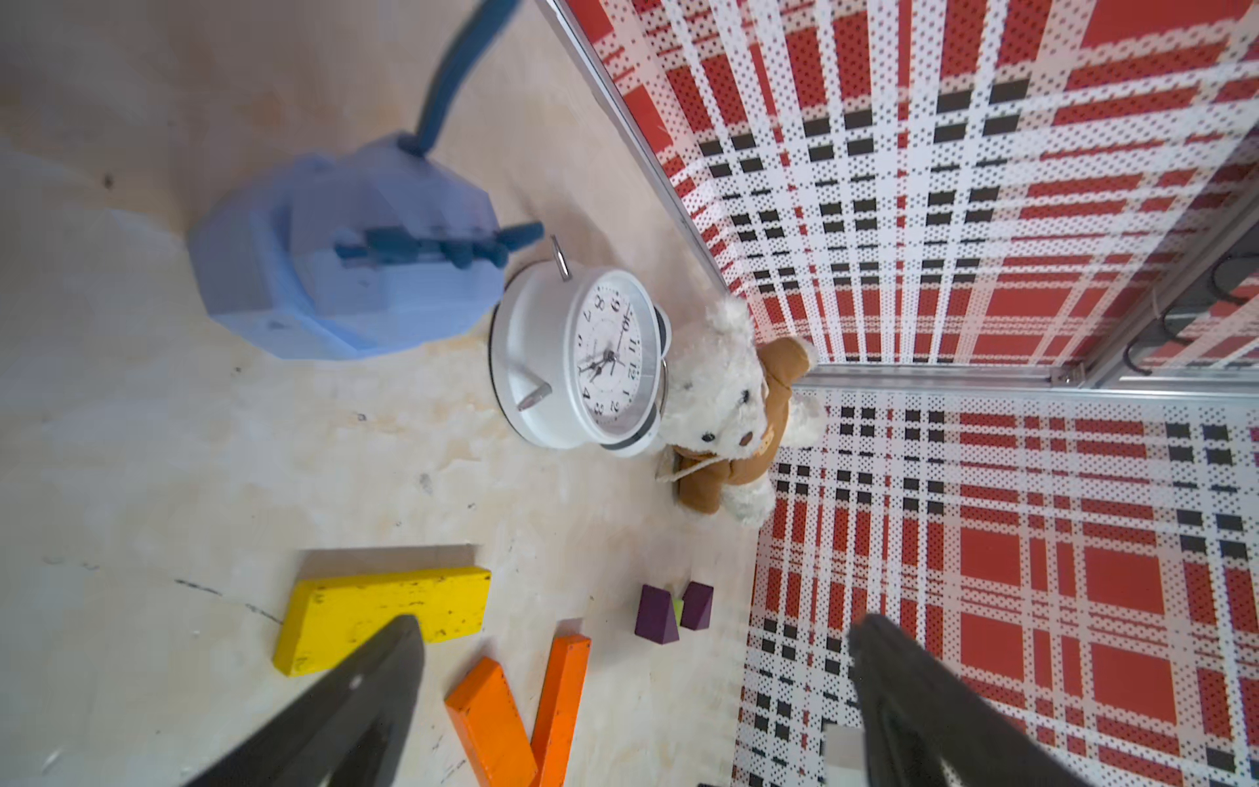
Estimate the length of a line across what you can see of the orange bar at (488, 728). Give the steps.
Physical size ≈ 3.5 cm
Edge pixels: (460, 739), (520, 716)
Size in the image = √((520 - 460)² + (739 - 716)²) = 64 px
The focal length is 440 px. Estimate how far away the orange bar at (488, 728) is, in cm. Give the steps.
Distance from the camera = focal length · physical size / size in the image = 440 · 3.5 / 64 = 24.1 cm
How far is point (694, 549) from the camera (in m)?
0.518
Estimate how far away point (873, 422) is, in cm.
77.9
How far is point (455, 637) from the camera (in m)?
0.221
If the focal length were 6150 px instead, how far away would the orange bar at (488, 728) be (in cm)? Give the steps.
Distance from the camera = focal length · physical size / size in the image = 6150 · 3.5 / 64 = 336.3 cm
